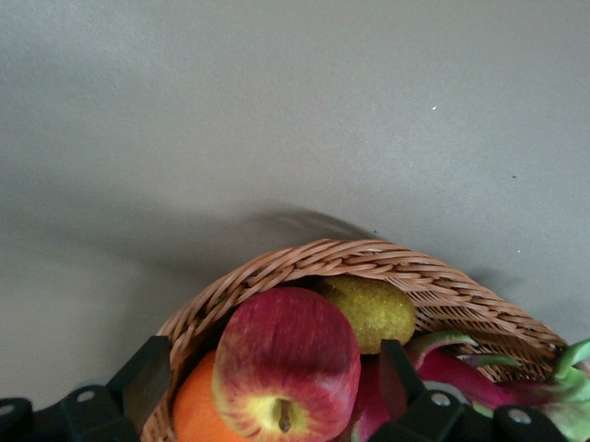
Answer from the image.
1. Given the apple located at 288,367 and the orange fruit located at 197,421, which one is closer to the end-effector's fingertips?
The apple.
2. To reach the apple, does the basket located at 449,299 need to go left or right, judging by the image?
Left.
3. Seen from the camera, does the apple appear closer or farther than the basket located at 449,299?
Closer.
